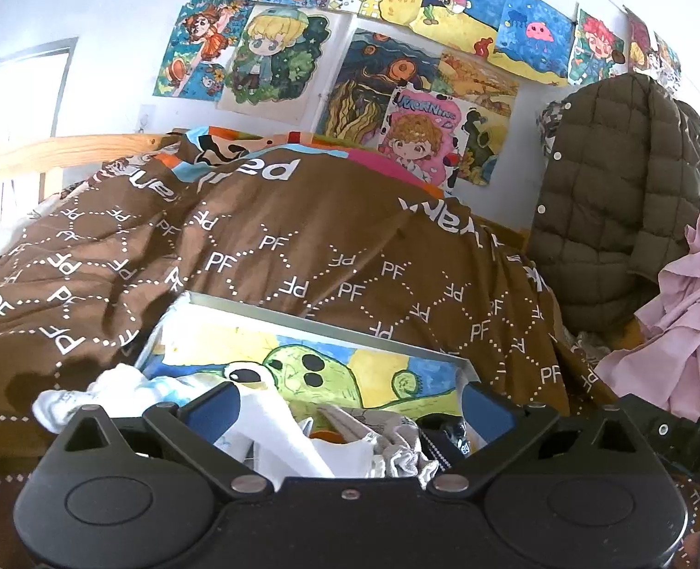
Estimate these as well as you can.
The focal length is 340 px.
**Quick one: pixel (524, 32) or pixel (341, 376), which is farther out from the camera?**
pixel (524, 32)

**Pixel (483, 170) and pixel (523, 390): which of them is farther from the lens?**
pixel (483, 170)

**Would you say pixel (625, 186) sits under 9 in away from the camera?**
no

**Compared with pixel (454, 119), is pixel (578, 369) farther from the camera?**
no

